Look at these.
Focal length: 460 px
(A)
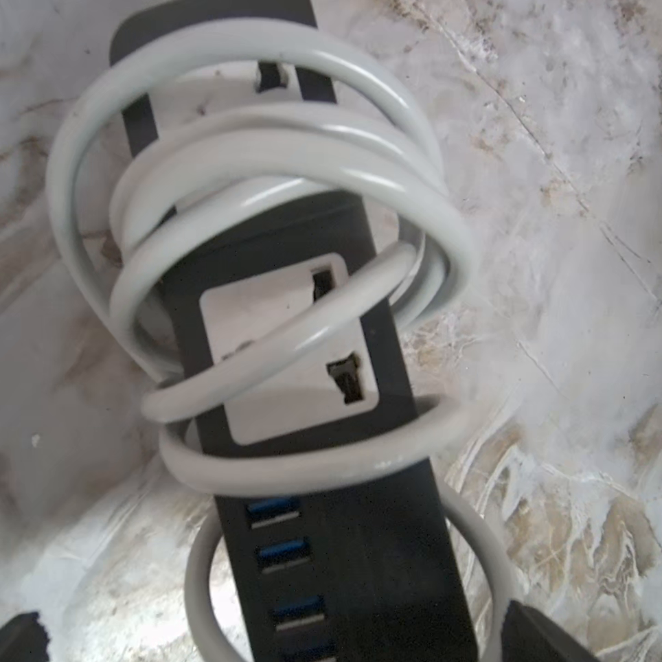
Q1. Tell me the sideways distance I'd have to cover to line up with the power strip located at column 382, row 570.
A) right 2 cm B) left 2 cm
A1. A

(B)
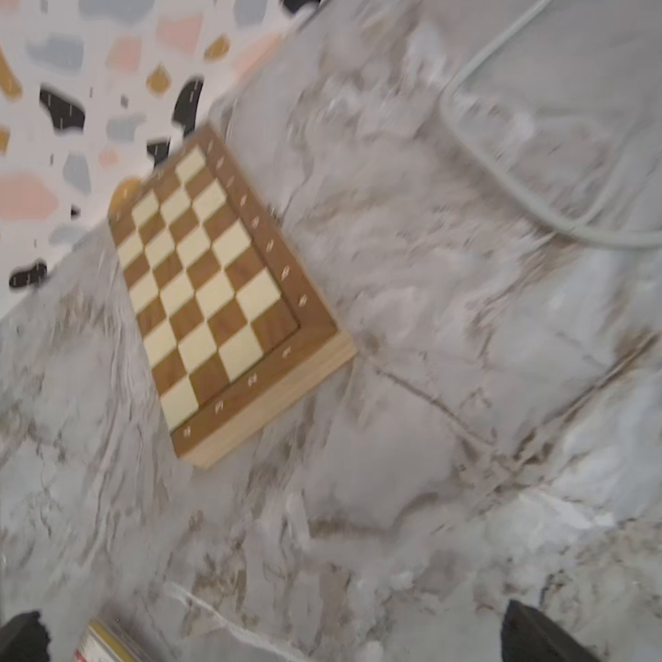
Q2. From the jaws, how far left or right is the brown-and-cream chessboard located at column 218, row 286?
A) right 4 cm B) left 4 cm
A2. B

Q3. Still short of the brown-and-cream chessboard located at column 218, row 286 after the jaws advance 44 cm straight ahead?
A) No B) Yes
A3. A

